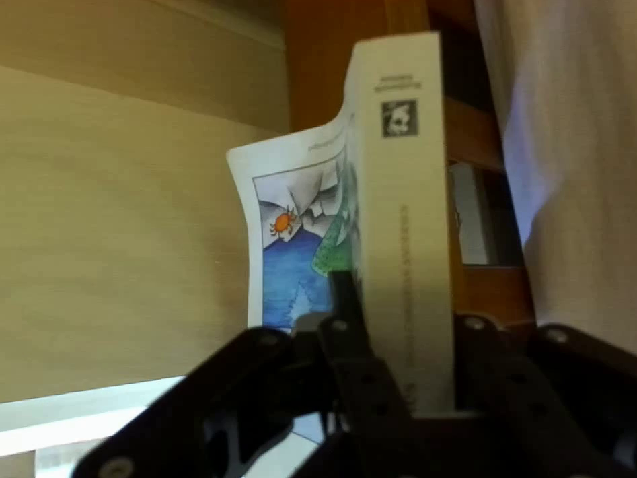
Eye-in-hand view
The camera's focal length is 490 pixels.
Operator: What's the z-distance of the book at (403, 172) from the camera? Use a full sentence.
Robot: In camera coordinates, the book at (403, 172) has a depth of 0.127 m.
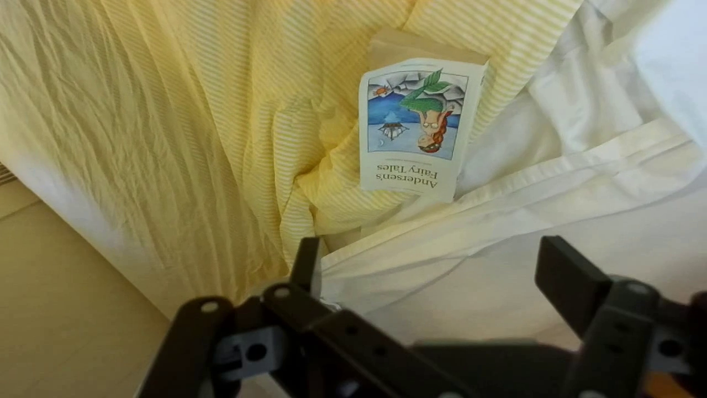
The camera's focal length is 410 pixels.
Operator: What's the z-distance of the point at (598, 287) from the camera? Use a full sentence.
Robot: In camera coordinates, the point at (598, 287) has a depth of 0.126 m.
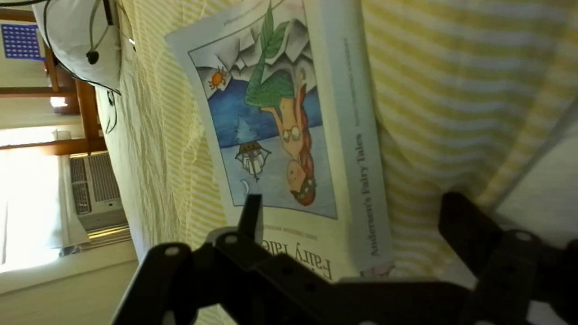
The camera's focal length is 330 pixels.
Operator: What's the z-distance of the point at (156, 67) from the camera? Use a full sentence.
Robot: In camera coordinates, the point at (156, 67) has a depth of 0.477 m.
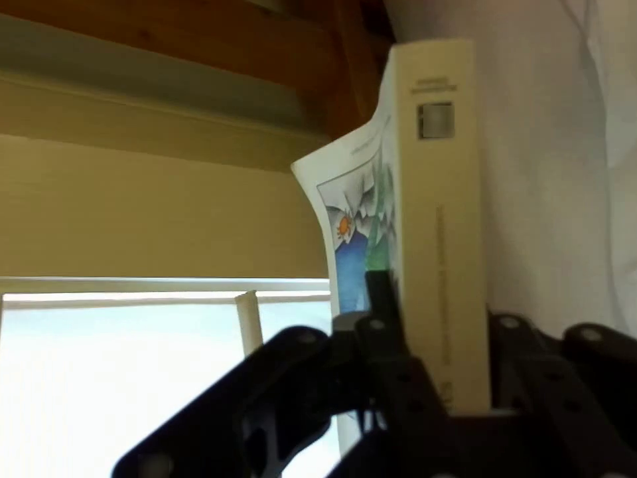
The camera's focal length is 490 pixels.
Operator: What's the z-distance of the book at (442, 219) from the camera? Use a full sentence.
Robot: In camera coordinates, the book at (442, 219) has a depth of 0.117 m.
